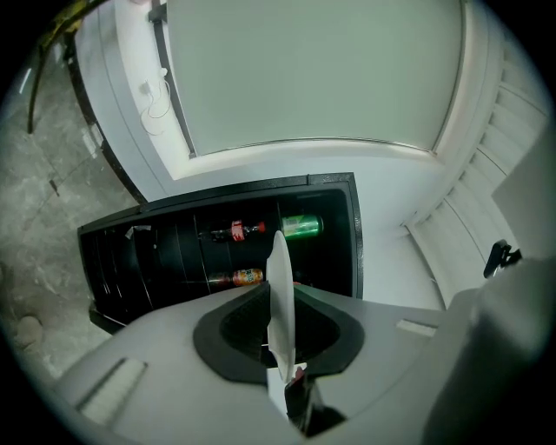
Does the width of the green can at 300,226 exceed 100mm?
no

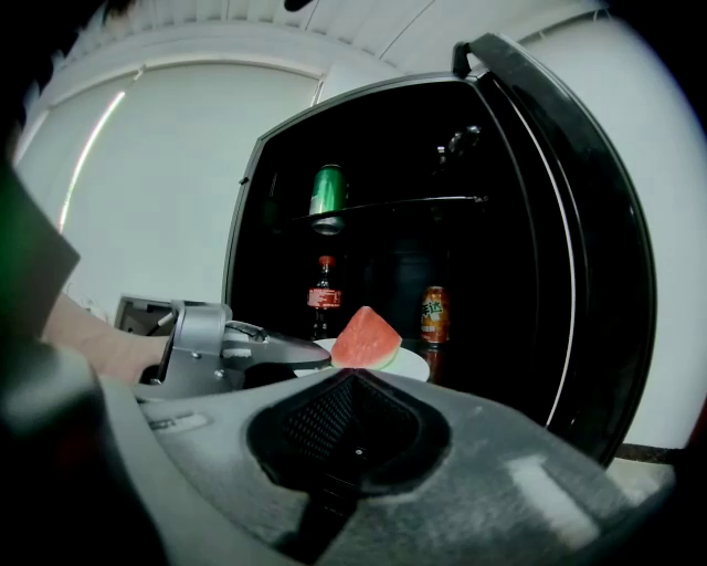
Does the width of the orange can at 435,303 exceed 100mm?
no

